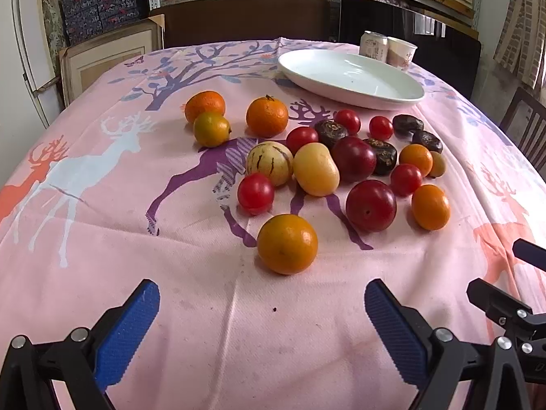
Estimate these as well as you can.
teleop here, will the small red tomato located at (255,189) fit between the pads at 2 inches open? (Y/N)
Y.

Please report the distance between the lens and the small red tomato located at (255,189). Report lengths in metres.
I'd say 0.177 metres.

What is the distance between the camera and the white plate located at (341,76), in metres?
It's 0.387 metres away.

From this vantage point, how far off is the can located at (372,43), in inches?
Around 15.8 inches.

